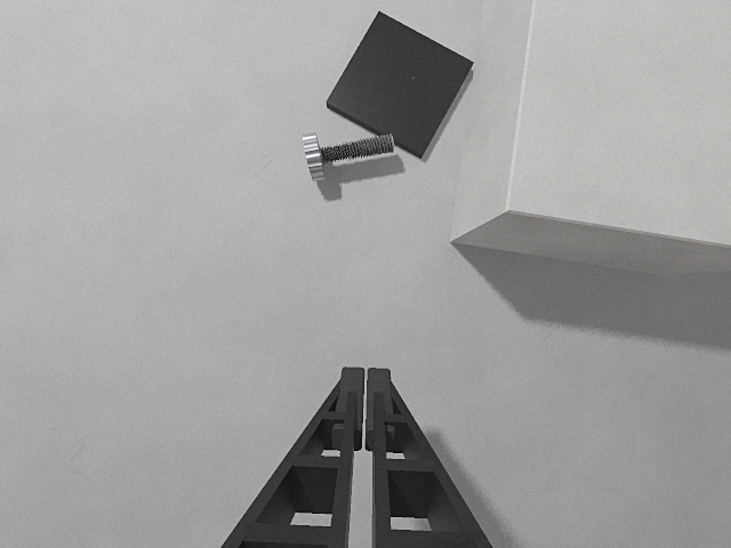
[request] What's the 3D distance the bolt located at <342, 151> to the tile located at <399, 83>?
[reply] approximately 55 mm
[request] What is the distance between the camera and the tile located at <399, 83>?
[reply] approximately 170 mm
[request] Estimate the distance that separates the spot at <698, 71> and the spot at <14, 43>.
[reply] approximately 333 mm
